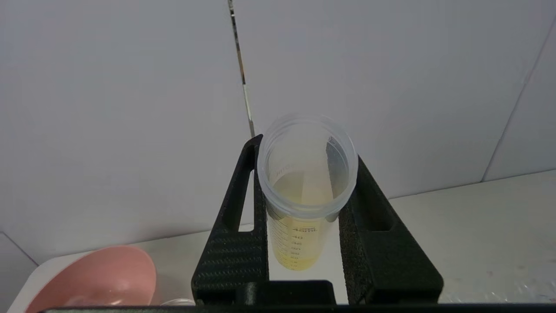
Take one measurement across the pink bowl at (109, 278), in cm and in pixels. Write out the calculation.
Actual size ≈ 13.5 cm
Edge pixels: (49, 281), (156, 273)
Apparent size = √((156 − 49)² + (281 − 273)²) = 107 px
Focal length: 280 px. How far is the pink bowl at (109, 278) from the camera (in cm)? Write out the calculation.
Distance from the camera = focal length × actual size / apparent size = 280 × 13.5 / 107 = 35.3 cm
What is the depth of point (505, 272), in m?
0.374
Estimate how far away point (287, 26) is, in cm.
31.3
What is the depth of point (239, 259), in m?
0.070
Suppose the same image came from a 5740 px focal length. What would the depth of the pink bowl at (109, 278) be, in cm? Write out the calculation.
Distance from the camera = focal length × actual size / apparent size = 5740 × 13.5 / 107 = 724.2 cm
